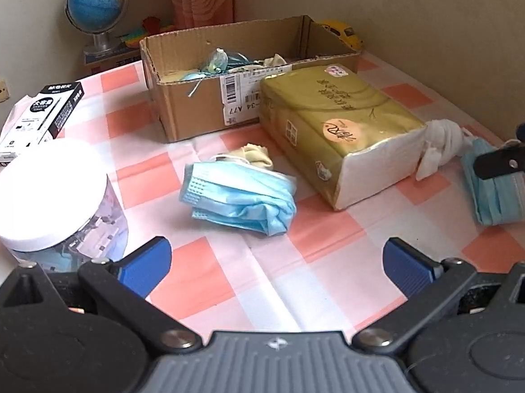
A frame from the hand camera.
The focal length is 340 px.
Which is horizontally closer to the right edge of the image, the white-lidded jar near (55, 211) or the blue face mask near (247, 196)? The blue face mask
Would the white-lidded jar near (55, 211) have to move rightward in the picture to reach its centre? Yes
